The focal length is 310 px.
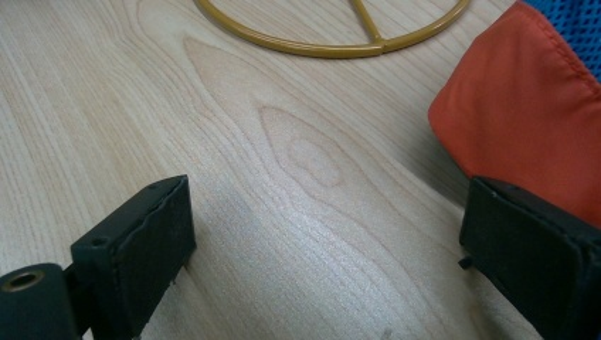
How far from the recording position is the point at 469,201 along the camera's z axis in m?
0.081

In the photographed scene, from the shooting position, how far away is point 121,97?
0.127 metres

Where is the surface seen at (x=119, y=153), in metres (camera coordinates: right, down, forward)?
(-0.067, -0.006, 0.114)

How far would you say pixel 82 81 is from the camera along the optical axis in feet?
0.432

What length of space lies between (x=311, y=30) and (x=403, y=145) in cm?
7.3

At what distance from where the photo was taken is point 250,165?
0.367 feet

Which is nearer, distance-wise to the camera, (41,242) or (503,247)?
(503,247)

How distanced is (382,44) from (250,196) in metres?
0.089

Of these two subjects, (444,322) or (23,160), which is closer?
(444,322)

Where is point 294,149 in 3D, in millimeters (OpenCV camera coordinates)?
(-2, -7, 115)

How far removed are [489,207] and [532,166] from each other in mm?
26

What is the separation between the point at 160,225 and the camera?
7.0cm

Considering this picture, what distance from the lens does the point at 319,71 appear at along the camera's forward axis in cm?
13.3

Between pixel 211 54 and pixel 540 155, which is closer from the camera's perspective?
pixel 540 155

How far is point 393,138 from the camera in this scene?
11.7cm

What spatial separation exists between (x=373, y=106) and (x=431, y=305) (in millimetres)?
74

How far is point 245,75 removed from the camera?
13.2 cm

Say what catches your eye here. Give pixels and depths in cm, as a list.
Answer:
- stiffer orange brim [529, 112]: 8.3 cm
